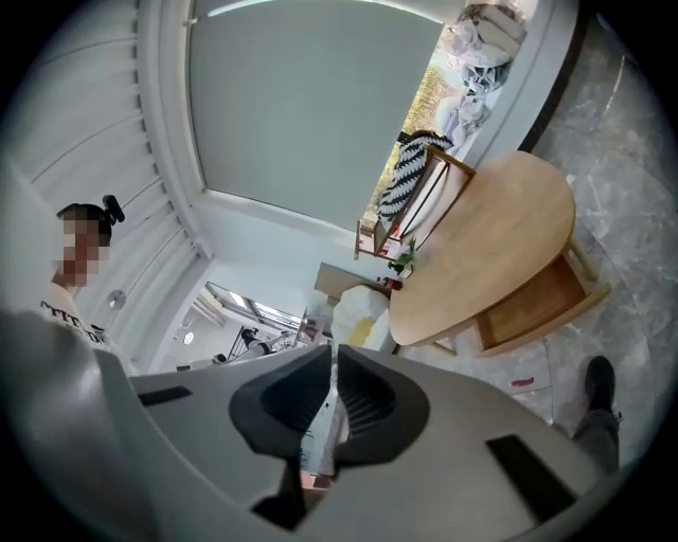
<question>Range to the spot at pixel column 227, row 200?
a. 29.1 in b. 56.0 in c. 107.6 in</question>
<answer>b.</answer>
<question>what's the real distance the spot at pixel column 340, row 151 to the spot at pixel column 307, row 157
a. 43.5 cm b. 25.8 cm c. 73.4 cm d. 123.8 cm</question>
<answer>b.</answer>
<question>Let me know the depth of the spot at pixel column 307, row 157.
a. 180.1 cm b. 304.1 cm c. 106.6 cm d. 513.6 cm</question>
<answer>c.</answer>
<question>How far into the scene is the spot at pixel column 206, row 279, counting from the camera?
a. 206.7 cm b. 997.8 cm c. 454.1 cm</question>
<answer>a.</answer>
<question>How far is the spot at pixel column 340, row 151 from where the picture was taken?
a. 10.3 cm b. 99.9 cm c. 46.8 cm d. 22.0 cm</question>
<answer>b.</answer>
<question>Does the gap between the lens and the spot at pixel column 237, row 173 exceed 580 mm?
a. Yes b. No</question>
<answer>a.</answer>
